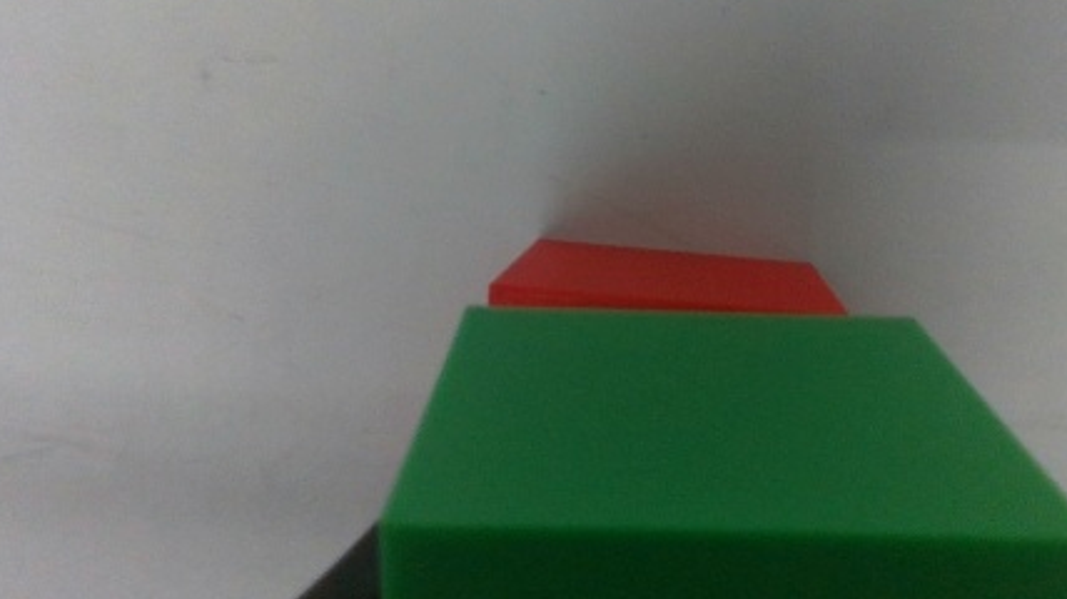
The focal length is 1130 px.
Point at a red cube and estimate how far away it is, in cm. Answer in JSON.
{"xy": [666, 280], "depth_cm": 18.5}
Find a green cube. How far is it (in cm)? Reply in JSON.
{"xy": [731, 517], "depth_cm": 9.7}
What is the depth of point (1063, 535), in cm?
10.1
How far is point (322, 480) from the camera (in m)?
0.214
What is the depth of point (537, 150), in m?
0.200
